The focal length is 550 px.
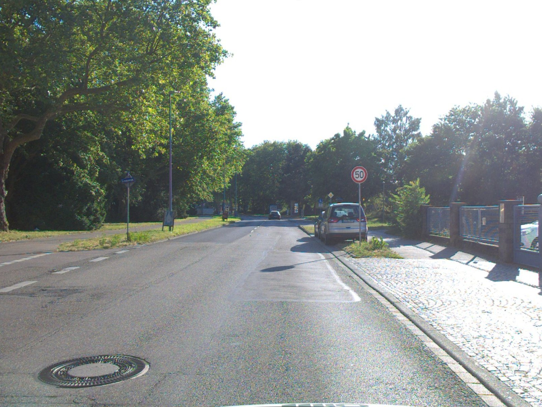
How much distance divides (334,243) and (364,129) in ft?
189

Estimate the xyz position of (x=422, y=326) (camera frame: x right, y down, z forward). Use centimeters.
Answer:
(195, 151, 697)

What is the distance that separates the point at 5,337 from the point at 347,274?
7.93 metres

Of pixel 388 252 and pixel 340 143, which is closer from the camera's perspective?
pixel 388 252

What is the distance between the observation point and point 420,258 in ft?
50.1

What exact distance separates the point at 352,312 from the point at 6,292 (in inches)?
239

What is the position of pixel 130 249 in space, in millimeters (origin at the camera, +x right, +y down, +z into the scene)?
(-5096, 1593, 20217)

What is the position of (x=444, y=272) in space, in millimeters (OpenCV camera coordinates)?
(3948, 1488, 12310)

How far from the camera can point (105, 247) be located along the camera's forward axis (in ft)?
70.4

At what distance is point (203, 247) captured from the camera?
2059cm

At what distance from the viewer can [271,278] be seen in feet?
37.3

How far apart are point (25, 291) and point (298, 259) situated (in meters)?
7.90

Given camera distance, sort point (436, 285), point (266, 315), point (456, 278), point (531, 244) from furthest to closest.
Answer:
point (531, 244), point (456, 278), point (436, 285), point (266, 315)

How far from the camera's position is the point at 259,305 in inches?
336

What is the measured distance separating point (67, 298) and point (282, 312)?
371 centimetres

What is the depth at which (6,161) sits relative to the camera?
28915 millimetres

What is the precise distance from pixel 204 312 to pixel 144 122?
23039mm

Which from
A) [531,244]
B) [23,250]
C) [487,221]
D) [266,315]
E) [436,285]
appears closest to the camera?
[266,315]

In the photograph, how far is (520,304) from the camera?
805 cm

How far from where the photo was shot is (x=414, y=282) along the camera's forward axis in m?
10.9

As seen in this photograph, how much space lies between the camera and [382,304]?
333 inches

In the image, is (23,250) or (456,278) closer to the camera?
(456,278)

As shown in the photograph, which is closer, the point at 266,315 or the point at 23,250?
the point at 266,315
